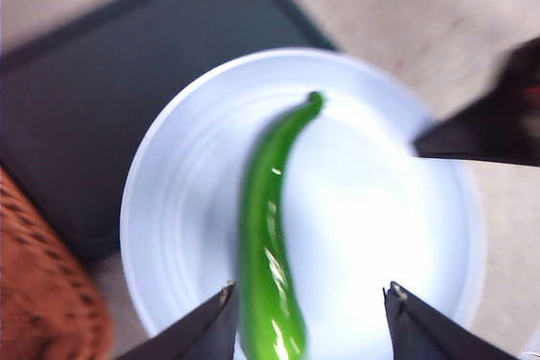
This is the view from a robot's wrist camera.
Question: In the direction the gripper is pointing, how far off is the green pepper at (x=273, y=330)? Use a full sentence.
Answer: For the fingertips to be even with the green pepper at (x=273, y=330), the arm must advance 10.1cm.

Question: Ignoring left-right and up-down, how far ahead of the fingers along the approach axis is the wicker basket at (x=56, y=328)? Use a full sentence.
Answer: Looking down the gripper's axis, the fingertips are behind the wicker basket at (x=56, y=328) by 8.9cm.

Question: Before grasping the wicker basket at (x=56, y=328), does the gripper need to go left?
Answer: Yes

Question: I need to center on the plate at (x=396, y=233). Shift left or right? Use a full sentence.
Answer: Measured against the claw, the plate at (x=396, y=233) lies right.

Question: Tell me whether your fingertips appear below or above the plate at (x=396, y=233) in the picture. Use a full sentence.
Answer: The fingertips appear below the plate at (x=396, y=233) in the picture.

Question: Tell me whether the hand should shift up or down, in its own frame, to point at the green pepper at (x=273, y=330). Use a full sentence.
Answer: For pointing at the green pepper at (x=273, y=330), the required vertical shift in gripper coordinates is down.

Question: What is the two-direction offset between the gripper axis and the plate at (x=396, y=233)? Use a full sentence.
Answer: In gripper coordinates, pointing the fingers straight at the plate at (x=396, y=233) calls for a shift of 6.1cm to the right and 5.7cm down.

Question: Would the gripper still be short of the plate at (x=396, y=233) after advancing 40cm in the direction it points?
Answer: No

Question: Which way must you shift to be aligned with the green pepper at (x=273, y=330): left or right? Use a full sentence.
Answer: Relative to my fingers, the green pepper at (x=273, y=330) is on my left.

